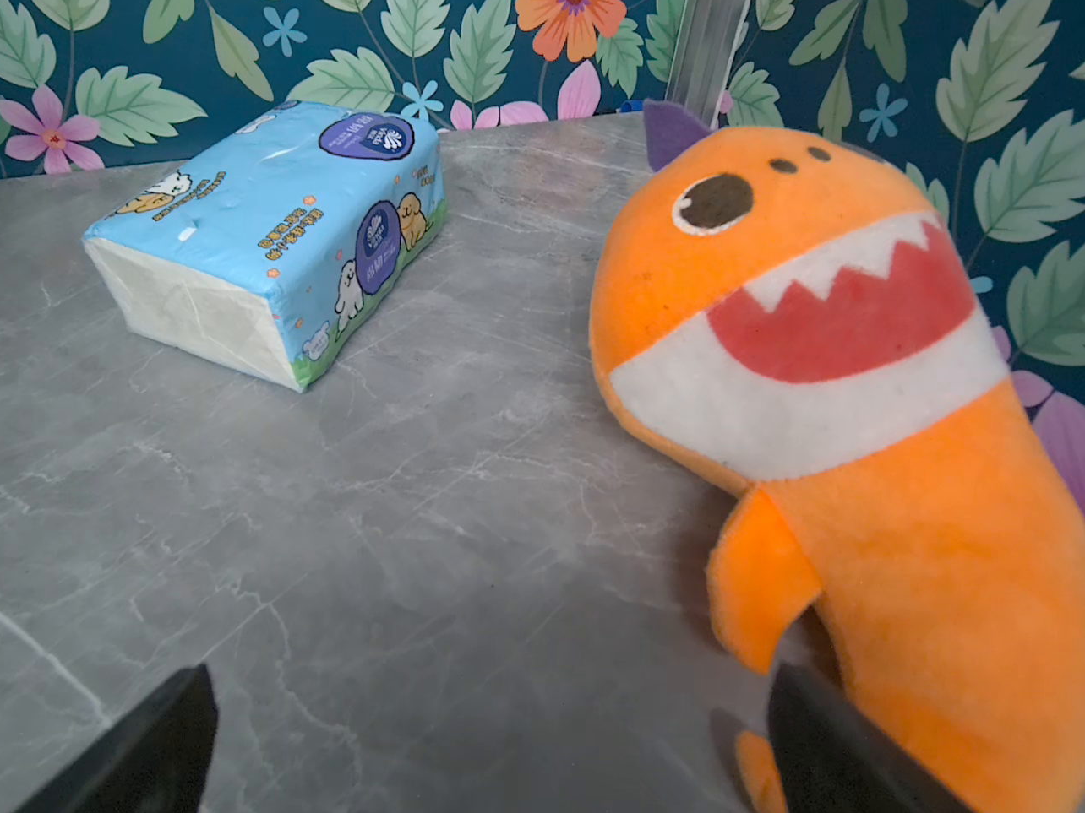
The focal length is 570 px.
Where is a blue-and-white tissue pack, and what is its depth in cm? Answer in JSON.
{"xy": [271, 233], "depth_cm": 21.9}
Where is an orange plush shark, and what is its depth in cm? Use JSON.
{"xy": [850, 408], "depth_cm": 14.8}
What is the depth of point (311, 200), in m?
0.235
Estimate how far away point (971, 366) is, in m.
0.147
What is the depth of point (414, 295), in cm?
28.9
